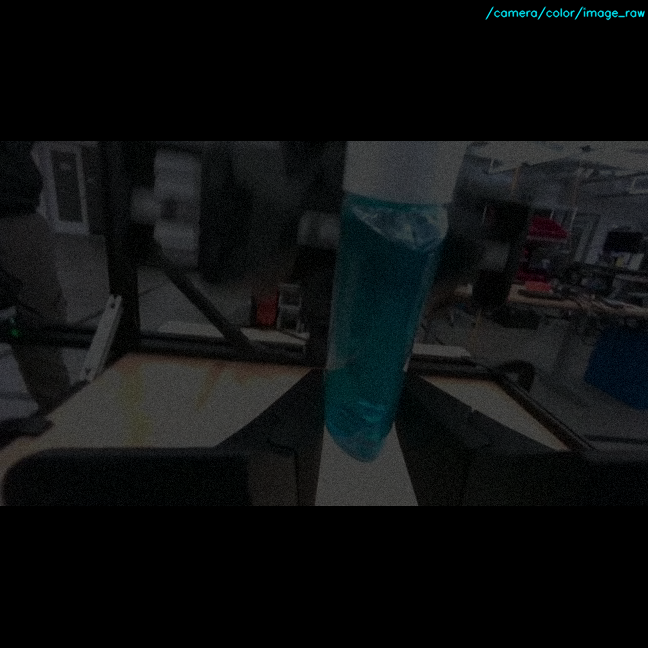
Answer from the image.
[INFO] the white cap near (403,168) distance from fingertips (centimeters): 7
